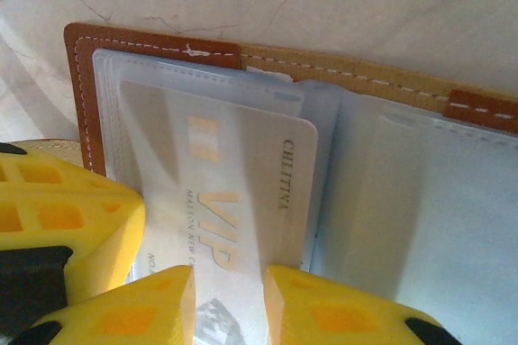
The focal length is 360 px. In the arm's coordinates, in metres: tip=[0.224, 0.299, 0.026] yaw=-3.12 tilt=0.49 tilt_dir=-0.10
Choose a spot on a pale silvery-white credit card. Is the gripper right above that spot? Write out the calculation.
Pale silvery-white credit card: pixel (239, 194)
Where the gripper would land: (240, 269)
Error right in the image ≈ 0.000 m
Error up in the image ≈ 0.024 m
Image right, in the arm's axes = (cos(yaw), sin(yaw)) = (cos(-3.12), sin(-3.12)) = (-1.000, -0.022)
Image up, in the arm's axes = (-sin(yaw), cos(yaw)) = (0.022, -1.000)
Move = error right · image right + error up · image up = 0.000 · (-1.000, -0.022) + 0.024 · (0.022, -1.000) = (0.001, -0.024) m
Target = tip + move = (0.224, 0.299) + (0.001, -0.024) = (0.225, 0.275) m
Distance to move = √(0.001² + (-0.024)²) = 0.024 m
Lined up (within 0.02 m)? 0.024 ≥ 0.02, so no
